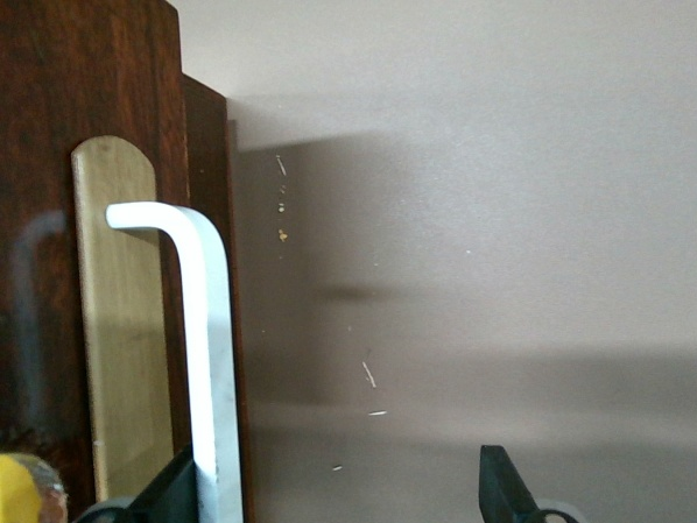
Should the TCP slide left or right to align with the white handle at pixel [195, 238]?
Left.
